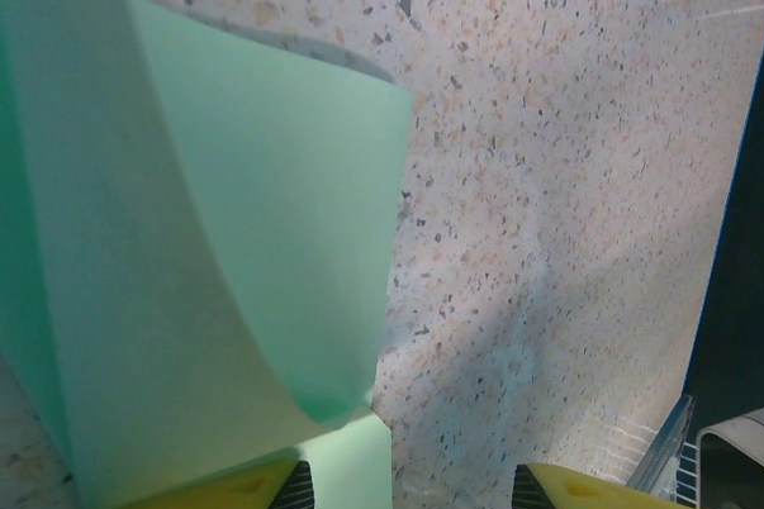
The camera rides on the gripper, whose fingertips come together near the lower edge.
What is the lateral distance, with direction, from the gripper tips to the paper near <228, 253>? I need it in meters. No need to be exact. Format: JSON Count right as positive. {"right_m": -0.03}
